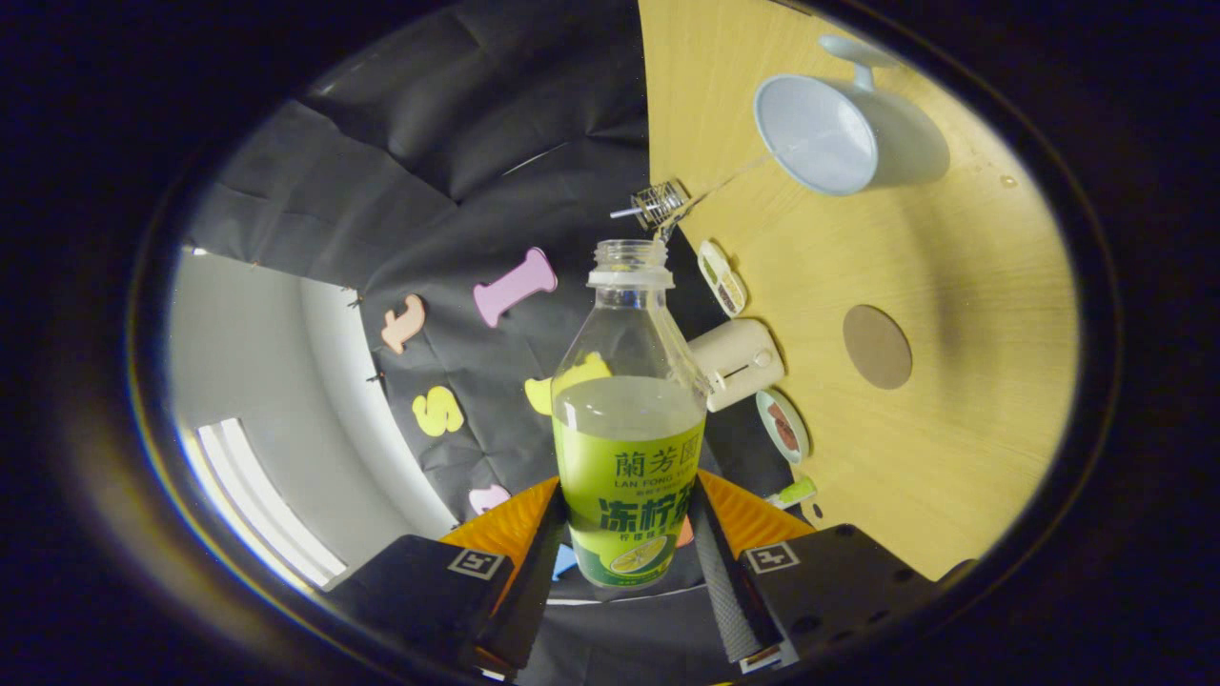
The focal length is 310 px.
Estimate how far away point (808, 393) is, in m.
0.541
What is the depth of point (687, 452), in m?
0.106
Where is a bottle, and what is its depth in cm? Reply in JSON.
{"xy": [629, 389], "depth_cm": 10.1}
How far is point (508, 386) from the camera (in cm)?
91.1
